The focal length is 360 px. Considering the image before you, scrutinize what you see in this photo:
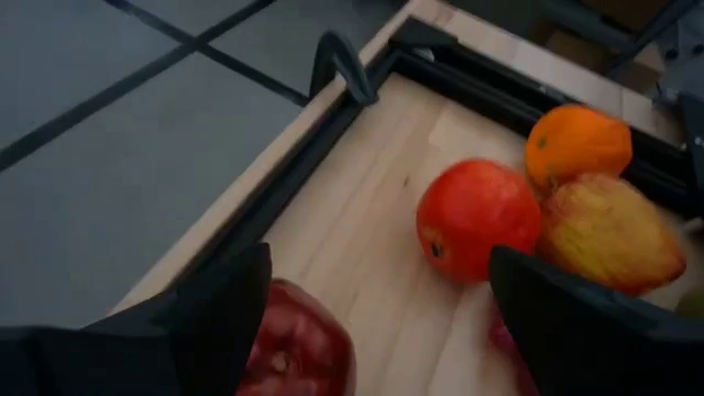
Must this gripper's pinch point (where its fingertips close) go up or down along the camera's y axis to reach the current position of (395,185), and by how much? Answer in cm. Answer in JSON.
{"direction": "up", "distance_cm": 3.1}

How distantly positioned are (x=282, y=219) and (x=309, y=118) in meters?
0.093

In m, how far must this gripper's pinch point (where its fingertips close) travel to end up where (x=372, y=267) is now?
0.110

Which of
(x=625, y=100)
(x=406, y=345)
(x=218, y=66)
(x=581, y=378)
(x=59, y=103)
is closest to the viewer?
(x=581, y=378)

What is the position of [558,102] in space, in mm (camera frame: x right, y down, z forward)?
(193, -94, 335)

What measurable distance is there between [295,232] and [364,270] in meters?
0.048

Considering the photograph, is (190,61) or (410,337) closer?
(410,337)

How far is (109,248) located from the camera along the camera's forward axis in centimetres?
103.7

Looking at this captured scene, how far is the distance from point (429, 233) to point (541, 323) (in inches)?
5.22

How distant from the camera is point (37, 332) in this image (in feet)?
0.120

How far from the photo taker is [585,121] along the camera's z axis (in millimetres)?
272

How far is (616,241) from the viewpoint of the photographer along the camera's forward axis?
0.693ft

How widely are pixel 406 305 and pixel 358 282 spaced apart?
0.103ft

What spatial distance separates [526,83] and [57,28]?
1.924 metres

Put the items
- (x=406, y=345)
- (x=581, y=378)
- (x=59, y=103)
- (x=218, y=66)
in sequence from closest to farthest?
(x=581, y=378) → (x=406, y=345) → (x=59, y=103) → (x=218, y=66)

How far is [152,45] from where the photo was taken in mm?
1546

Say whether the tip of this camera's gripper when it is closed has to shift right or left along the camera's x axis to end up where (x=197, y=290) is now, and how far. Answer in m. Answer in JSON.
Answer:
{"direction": "left", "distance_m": 0.043}

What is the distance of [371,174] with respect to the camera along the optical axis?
0.260 metres

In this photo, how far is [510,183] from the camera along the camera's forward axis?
0.664 ft

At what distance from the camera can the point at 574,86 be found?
1.332 feet

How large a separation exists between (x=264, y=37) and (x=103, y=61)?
2.256 feet

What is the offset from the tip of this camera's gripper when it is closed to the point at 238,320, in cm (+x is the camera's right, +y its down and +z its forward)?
(-3.7, 0.9, -2.7)

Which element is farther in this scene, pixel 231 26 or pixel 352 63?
pixel 231 26

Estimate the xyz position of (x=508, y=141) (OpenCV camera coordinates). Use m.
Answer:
(0.139, -0.055, 0.321)

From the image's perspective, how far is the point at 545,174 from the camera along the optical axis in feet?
0.961

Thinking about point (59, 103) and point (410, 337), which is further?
point (59, 103)

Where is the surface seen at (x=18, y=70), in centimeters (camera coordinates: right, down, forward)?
(-125.8, -49.0, 132.0)
